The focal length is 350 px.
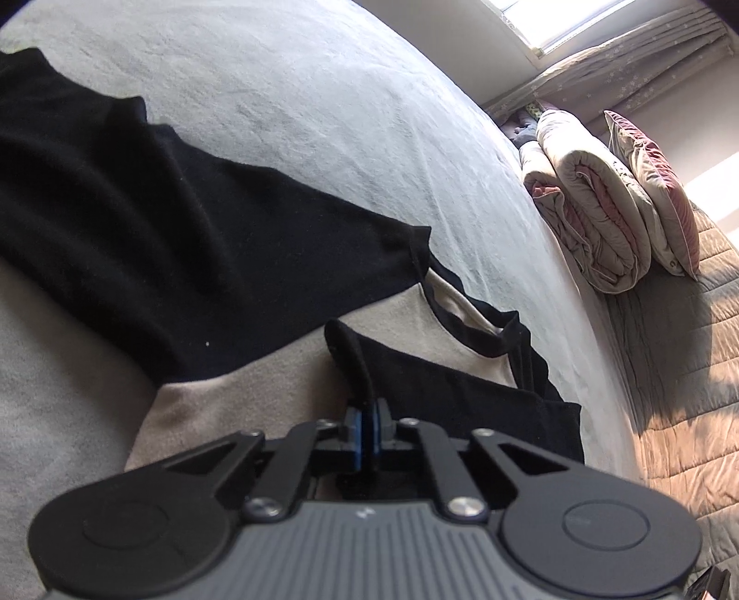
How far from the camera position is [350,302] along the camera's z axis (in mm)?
200

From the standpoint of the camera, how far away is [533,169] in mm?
842

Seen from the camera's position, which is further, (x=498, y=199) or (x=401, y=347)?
(x=498, y=199)

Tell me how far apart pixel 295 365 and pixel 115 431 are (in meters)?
0.088

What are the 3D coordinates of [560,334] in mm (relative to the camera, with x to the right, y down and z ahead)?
(311, 15, 485)

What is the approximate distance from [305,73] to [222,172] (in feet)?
0.784

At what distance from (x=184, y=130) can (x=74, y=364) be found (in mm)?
160

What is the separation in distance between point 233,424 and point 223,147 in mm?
173

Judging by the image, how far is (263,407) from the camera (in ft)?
0.472

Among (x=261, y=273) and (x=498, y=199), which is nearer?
(x=261, y=273)

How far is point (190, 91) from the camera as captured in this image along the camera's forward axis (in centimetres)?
18.9

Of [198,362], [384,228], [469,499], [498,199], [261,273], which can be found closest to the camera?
[469,499]

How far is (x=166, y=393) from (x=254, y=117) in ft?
0.721

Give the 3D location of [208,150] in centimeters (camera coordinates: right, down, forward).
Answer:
(-9.9, -11.0, 18.2)

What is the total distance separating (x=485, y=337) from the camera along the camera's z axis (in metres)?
0.282

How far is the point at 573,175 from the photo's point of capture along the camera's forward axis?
75.2cm

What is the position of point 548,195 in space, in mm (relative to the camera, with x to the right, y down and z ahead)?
(514, -360, 814)

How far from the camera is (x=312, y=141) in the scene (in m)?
0.255

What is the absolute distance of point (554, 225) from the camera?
0.858 meters

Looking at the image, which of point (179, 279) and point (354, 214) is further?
point (354, 214)

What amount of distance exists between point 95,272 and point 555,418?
39.4 cm

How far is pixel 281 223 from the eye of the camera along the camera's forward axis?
19.2 cm

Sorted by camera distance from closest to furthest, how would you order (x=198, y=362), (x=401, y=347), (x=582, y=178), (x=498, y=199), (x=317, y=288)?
1. (x=198, y=362)
2. (x=317, y=288)
3. (x=401, y=347)
4. (x=498, y=199)
5. (x=582, y=178)
